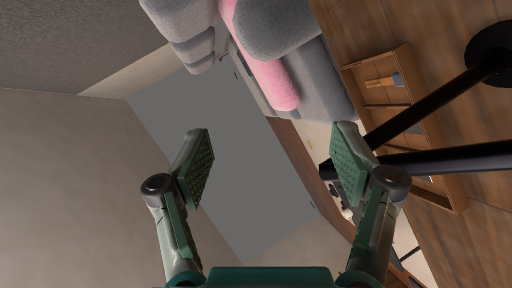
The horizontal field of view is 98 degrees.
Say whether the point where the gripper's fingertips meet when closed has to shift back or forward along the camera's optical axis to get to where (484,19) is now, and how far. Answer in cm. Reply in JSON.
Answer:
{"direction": "forward", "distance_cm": 12.7}

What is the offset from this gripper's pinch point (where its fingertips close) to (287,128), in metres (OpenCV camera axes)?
(0.687, -0.345, 4.794)

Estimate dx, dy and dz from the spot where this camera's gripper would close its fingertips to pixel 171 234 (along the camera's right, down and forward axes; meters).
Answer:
(-0.038, 0.030, -0.057)

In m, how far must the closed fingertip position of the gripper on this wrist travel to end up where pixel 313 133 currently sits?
3.518

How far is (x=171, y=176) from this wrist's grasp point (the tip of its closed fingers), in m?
0.059

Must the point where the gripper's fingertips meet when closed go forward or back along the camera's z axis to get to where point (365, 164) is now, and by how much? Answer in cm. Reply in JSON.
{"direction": "back", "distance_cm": 3.4}

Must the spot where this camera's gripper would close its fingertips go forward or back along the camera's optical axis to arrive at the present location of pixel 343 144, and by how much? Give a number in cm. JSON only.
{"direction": "back", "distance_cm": 2.0}

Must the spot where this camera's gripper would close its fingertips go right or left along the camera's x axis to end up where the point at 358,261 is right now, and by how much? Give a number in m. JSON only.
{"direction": "right", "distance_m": 0.025}

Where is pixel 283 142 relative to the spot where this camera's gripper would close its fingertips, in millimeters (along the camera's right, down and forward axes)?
(762, -44, 6124)

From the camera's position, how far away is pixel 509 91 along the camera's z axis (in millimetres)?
280

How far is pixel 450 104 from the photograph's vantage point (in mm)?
359

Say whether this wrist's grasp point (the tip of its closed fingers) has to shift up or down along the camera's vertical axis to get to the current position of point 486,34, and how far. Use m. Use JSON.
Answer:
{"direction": "up", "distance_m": 0.131}

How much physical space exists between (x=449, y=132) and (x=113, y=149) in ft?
14.757

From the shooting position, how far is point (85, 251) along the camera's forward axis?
7.455ft

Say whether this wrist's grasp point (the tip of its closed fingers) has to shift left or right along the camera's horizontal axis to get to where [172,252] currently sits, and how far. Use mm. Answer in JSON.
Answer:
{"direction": "left", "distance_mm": 37}

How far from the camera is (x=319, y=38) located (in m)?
1.149

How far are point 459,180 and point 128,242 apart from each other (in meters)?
3.456

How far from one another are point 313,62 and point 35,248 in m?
2.594

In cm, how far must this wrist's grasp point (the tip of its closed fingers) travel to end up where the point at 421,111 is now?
20.6

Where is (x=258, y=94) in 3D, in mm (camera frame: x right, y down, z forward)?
(30, -594, 2682)
